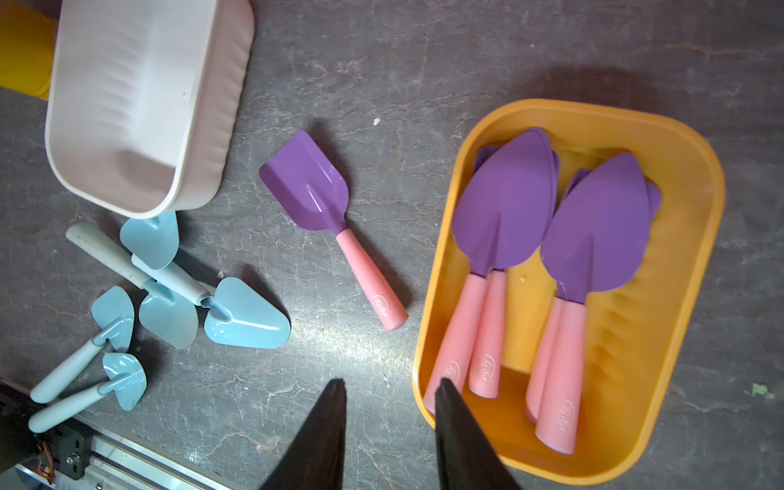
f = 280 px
> Viewing this photo the right way up, on which side of the purple shovel at (300, 177) does the blue shovel at (126, 381) appear: left or right?
Left.
> Answer true or false: the blue shovel at (126, 381) is to the left of the purple shovel at (300, 177).
True.
